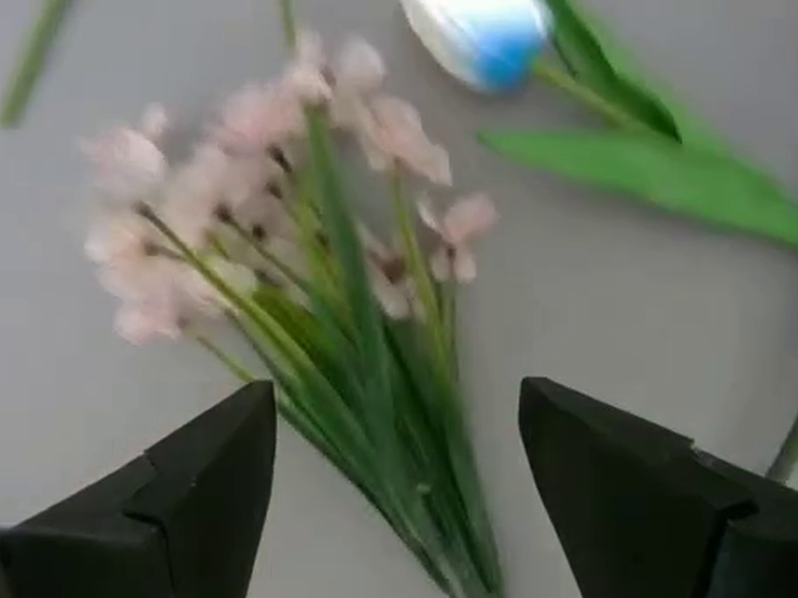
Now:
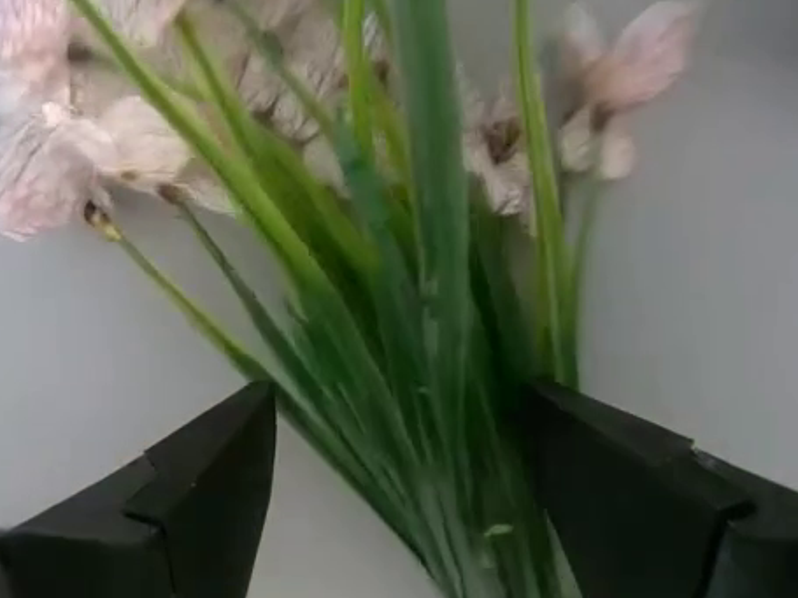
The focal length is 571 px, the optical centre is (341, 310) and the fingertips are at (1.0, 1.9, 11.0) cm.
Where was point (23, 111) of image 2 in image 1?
[127, 286]
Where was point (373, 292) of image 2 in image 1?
[338, 367]
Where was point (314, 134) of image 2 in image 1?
[288, 283]
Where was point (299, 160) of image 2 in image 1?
[283, 296]
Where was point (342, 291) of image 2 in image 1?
[319, 367]
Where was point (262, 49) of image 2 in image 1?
[252, 243]
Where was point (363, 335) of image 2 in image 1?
[336, 391]
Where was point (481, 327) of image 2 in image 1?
[403, 380]
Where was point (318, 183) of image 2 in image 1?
[296, 306]
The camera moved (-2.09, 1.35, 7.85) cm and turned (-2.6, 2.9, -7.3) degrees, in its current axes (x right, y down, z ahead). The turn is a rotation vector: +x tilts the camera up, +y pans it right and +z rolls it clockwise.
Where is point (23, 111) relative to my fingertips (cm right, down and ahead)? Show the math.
In image 1: (127, 286)
Lens distortion: small
With the camera's turn undone = (127, 286) rotated by (2.6, -2.9, 7.3) degrees = (99, 230)
Shift in y = 230 - 111 = 119 px
Pixels from centre = 230 - 310 = -80 px
Depth = (focal length * move down - pixels from centre * move ahead) / shift = (571 * 1.35 - (-80) * 7.85) / 119 = (770.85 - (-628)) / 119 = 1398.85 / 119 = 11.8 cm
Right of the camera ≈ -6.7 cm
Down from the camera ≈ -4.2 cm
Offset = (right, down, depth) - fingertips = (-6.7, -4.2, 11.8) - (1.0, 1.9, 11.0) = (-7.7, -6.1, 0.8) cm
Is that point where the fingertips would close? no
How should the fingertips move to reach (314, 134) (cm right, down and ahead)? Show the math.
In image 1: (288, 283)
Lens distortion: small
With the camera's turn undone = (288, 283) rotated by (2.6, -2.9, 7.3) degrees = (264, 248)
Shift in y = 248 - 134 = 114 px
Pixels from centre = 248 - 310 = -62 px
Depth = (focal length * move down - pixels from centre * move ahead) / shift = (571 * 1.35 - (-62) * 7.85) / 114 = (770.85 - (-486.7)) / 114 = 1257.55 / 114 = 11.0 cm
Right of the camera = (x - centre x) * depth / focal length = (314 - 341) * 11.0 / 571 = -0.5 cm
Down from the camera = (y - centre y) * depth / focal length = (134 - 310) * 11.0 / 571 = -3.4 cm
Offset = (right, down, depth) - fingertips = (-0.5, -3.4, 11.0) - (1.0, 1.9, 11.0) = (-1.5, -5.3, 0.0) cm
Is that point where the fingertips would close? no
